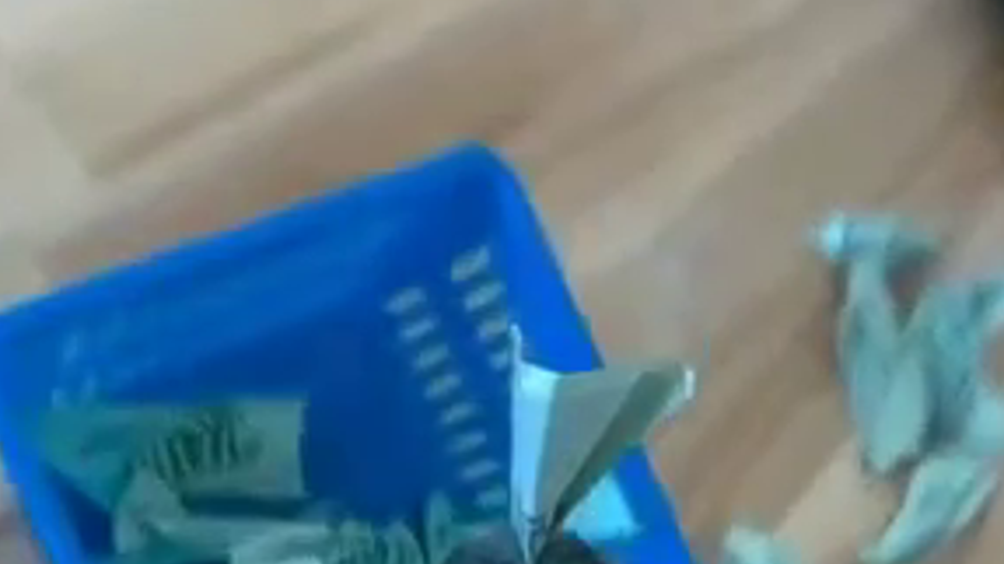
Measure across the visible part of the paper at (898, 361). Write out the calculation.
Real size ≈ 7.6 cm
Edges: (871, 219), (916, 453)
Size in the image = √((916 - 871)² + (453 - 219)²) = 238 px
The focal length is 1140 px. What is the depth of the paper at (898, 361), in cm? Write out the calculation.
Distance from the camera = focal length · real size / size in the image = 1140 · 7.6 / 238 = 36.4 cm
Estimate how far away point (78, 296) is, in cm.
18.3
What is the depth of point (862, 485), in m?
0.34
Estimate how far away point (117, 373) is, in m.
0.22
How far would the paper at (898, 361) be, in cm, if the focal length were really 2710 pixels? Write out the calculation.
Distance from the camera = focal length · real size / size in the image = 2710 · 7.6 / 238 = 86.5 cm
